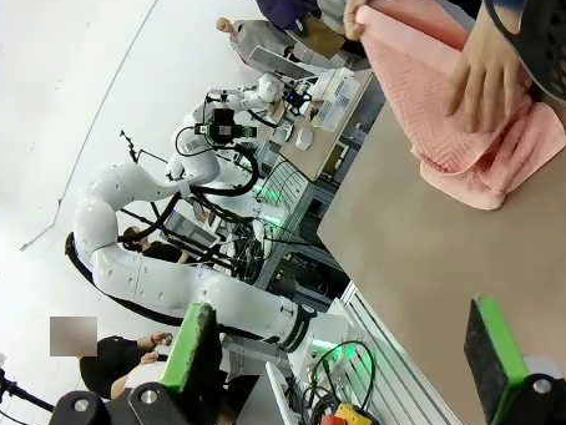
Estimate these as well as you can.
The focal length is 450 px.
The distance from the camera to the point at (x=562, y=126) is 0.531 m.
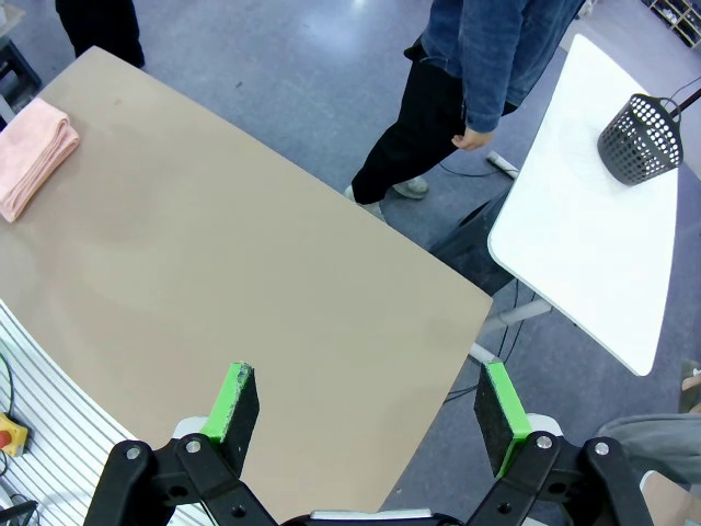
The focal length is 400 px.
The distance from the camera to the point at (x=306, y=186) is 0.772 m.
